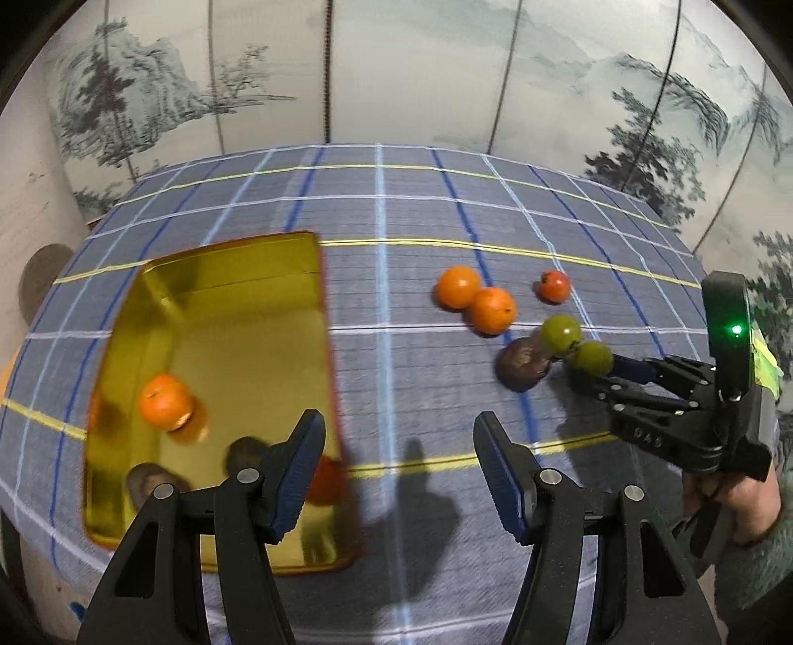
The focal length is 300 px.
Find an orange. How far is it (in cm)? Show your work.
Position in the image: (494, 310)
Edge pixels: (483, 333), (504, 289)
Span in the image = √((504 − 483)² + (333 − 289)²) = 49 px
True span ≈ 3.9 cm
Depth = focal length × true span / span in the image = 300 × 3.9 / 49 = 23.9 cm
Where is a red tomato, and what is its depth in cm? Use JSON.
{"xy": [554, 285], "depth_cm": 25.9}
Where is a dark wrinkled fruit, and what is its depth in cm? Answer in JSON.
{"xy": [521, 368], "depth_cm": 20.4}
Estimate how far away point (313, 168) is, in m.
0.418
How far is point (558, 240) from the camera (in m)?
0.351
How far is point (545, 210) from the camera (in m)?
0.403
